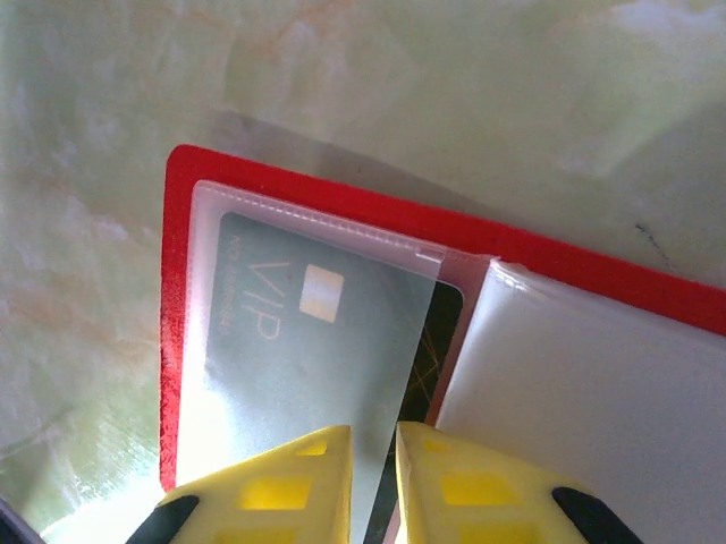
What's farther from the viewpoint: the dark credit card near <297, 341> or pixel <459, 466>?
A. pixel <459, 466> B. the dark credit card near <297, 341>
B.
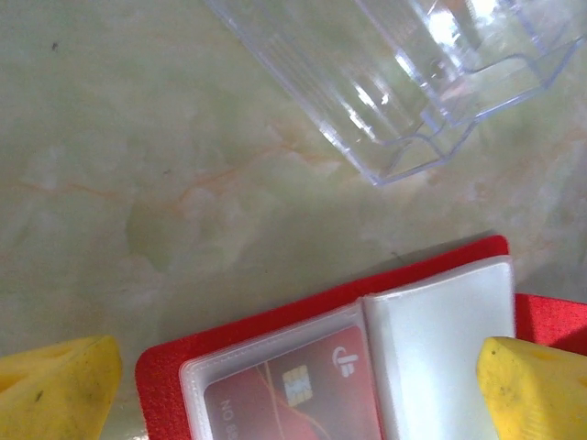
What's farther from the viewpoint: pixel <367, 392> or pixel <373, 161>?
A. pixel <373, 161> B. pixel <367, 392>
A.
